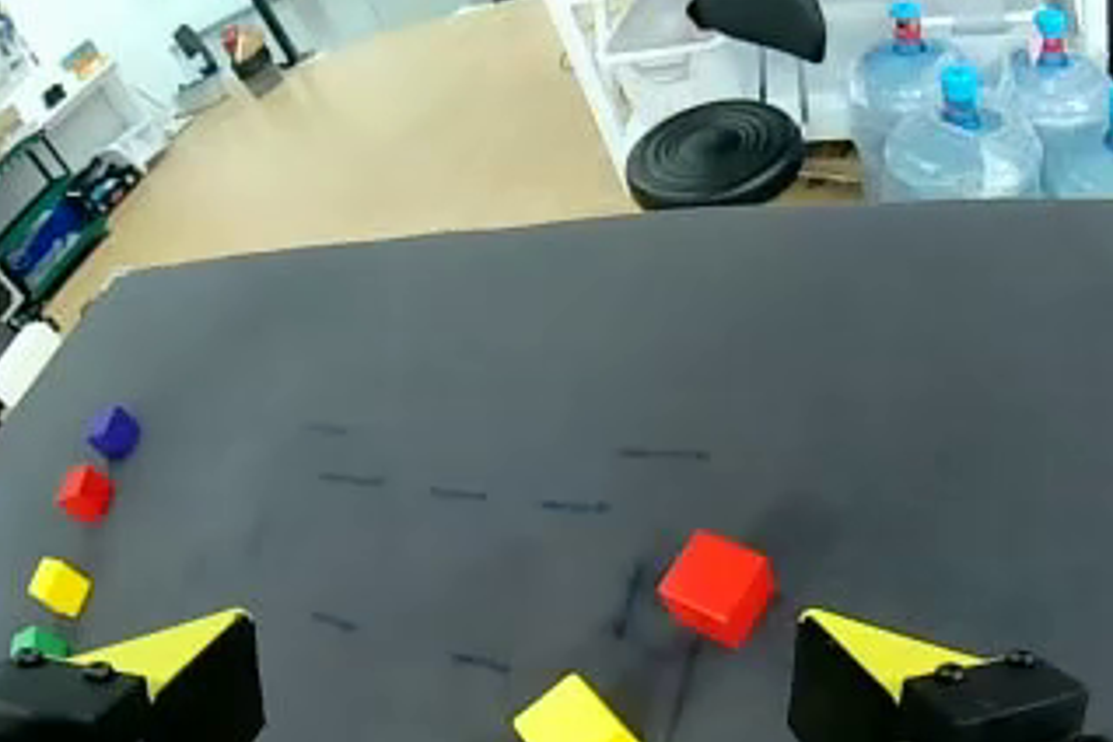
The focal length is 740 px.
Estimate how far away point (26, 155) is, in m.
3.214
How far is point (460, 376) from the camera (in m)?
0.433
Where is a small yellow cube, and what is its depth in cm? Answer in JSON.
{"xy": [57, 582], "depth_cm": 41.1}
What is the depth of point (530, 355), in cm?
42.3
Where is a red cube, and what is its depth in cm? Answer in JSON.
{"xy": [719, 582], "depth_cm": 25.5}
